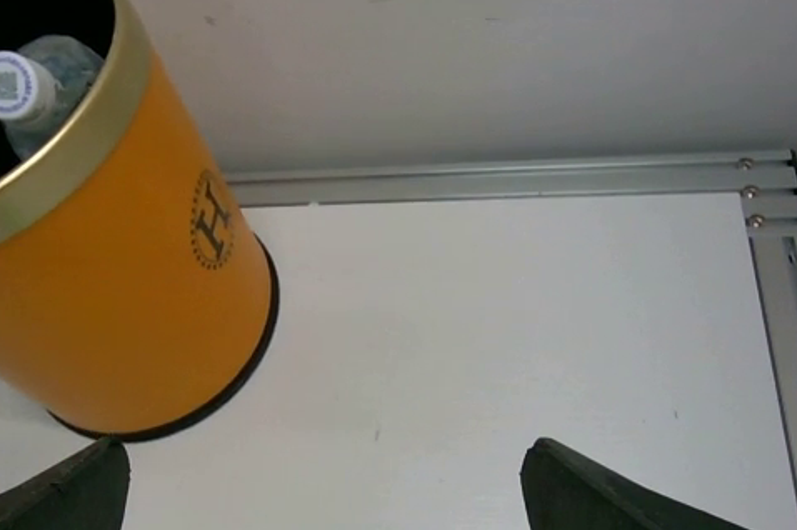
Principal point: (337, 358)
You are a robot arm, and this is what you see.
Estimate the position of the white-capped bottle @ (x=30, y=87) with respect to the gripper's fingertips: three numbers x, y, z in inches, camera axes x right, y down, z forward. [-5.2, -5.5, 5.4]
